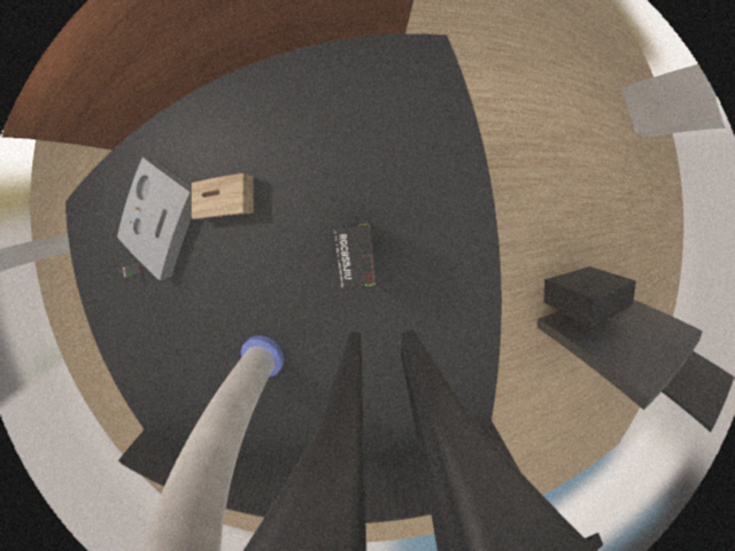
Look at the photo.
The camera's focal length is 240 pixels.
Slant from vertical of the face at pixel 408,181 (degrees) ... 90
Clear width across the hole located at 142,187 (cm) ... 5.4
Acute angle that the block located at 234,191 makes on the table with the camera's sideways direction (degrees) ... 0
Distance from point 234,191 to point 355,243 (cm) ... 23.2
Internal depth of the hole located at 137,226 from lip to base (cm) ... 1.3
